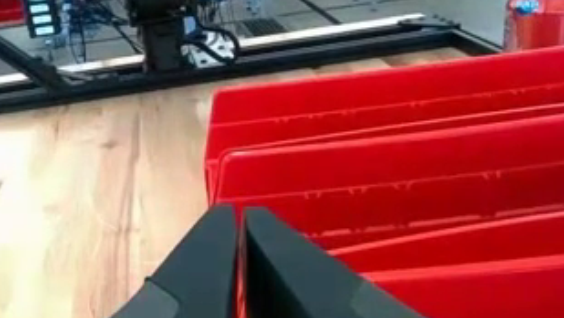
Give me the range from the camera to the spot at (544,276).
22.1 centimeters
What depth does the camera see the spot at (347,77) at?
41.2 centimeters
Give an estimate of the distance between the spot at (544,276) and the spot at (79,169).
43.6 centimeters
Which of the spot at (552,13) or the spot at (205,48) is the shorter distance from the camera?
the spot at (552,13)
